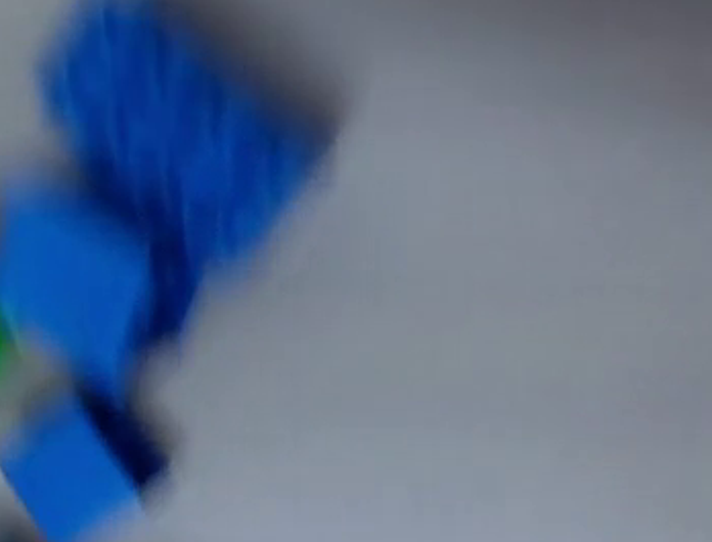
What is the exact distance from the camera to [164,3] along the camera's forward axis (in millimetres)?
191

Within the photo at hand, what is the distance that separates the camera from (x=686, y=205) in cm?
16.6

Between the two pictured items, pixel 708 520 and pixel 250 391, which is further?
pixel 250 391

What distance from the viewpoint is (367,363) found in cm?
19.3

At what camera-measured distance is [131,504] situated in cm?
20.1

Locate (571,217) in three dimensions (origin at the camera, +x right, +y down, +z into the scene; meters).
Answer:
(0.044, -0.011, 0.174)

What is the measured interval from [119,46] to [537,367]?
0.112 metres

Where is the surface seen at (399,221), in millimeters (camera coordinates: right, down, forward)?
(9, -10, 185)

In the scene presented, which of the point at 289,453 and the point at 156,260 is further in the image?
the point at 289,453

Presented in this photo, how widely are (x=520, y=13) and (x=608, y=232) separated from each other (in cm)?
4.8

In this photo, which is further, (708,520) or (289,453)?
(289,453)

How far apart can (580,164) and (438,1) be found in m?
0.045

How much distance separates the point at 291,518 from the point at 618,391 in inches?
3.36

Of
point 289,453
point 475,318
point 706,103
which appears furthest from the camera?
point 289,453

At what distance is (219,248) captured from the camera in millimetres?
177

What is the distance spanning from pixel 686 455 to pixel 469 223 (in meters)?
0.070

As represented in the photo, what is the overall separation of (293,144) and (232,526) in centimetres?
10.1

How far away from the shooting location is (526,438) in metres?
0.185

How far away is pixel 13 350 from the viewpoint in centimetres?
22.4

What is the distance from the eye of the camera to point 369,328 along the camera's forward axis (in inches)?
7.55

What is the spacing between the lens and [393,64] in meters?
0.179

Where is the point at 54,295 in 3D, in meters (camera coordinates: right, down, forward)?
(-0.064, 0.006, 0.175)

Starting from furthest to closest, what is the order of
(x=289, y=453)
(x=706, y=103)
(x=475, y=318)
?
1. (x=289, y=453)
2. (x=475, y=318)
3. (x=706, y=103)
